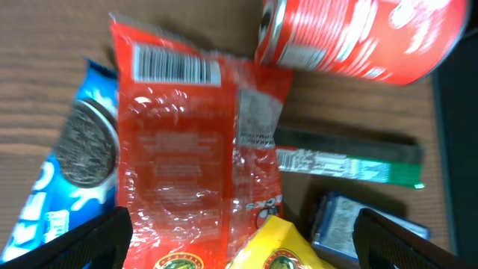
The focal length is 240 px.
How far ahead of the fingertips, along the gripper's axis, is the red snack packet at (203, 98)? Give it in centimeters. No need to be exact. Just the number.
5
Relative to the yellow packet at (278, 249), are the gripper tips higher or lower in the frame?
higher
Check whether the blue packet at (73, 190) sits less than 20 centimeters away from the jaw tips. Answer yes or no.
yes
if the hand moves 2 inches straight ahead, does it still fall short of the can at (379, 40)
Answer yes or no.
yes
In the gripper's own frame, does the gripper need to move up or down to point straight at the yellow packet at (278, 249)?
down
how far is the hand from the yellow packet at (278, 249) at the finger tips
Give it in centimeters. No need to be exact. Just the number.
7
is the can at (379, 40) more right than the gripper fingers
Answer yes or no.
yes
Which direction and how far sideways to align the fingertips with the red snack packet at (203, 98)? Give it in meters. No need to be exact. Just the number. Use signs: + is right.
-0.02
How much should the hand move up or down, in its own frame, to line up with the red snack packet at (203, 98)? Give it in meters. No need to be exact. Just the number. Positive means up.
0.03
